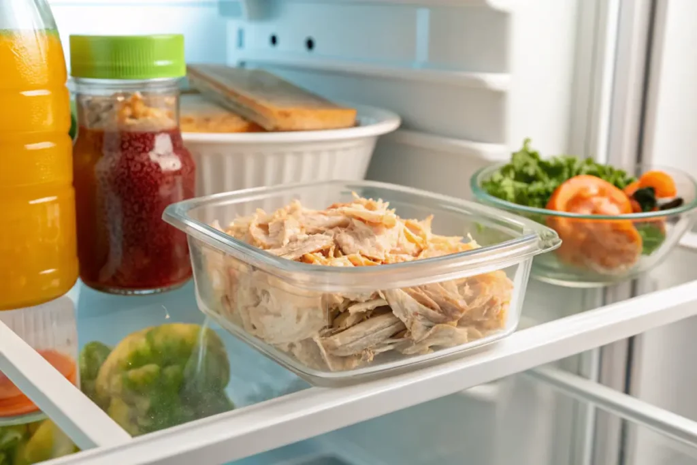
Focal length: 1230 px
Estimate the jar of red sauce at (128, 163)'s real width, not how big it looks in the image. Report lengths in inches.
2.8
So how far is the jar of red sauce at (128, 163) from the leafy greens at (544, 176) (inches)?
10.7
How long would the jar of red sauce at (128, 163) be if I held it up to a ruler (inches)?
6.0
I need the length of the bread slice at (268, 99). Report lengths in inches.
4.8
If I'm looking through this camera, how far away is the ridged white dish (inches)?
31.8
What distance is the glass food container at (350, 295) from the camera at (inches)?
24.0
